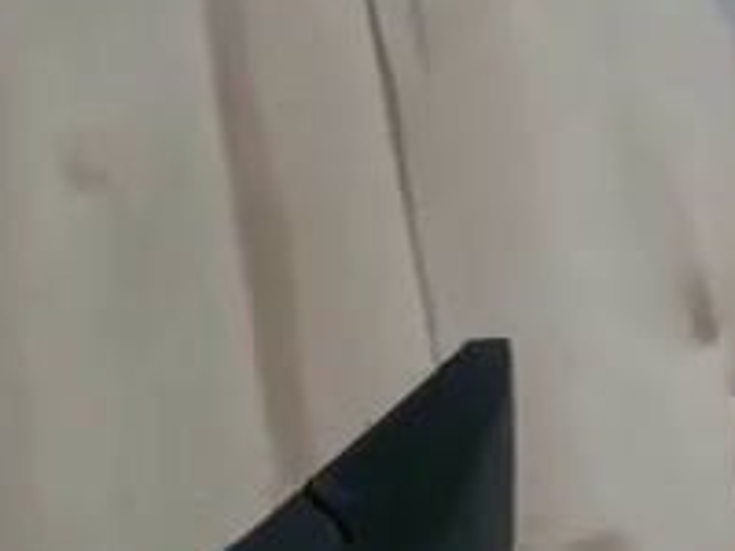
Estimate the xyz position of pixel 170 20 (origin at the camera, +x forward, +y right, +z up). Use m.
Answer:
(0.306, -0.048, 0.064)

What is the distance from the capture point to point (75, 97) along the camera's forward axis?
0.294m

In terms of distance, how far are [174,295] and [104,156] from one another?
3.7cm

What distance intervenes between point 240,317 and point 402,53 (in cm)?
8.6

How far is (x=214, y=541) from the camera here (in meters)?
0.280

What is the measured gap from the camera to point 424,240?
1.029 ft

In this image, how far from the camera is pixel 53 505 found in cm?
27.2

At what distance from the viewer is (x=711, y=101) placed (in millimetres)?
354

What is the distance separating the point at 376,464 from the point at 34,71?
0.234m

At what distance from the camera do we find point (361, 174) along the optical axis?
0.312 m

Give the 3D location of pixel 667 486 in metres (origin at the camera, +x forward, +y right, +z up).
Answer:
(0.318, 0.081, -0.057)

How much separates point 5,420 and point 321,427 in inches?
2.74

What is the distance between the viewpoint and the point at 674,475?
1.047ft

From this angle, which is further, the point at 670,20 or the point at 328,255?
the point at 670,20

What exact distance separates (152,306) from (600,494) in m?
0.123

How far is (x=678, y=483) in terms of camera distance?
12.57 inches

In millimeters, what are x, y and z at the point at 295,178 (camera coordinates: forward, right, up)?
(306, -17, 25)

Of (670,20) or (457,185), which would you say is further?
(670,20)

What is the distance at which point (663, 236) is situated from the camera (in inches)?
13.24
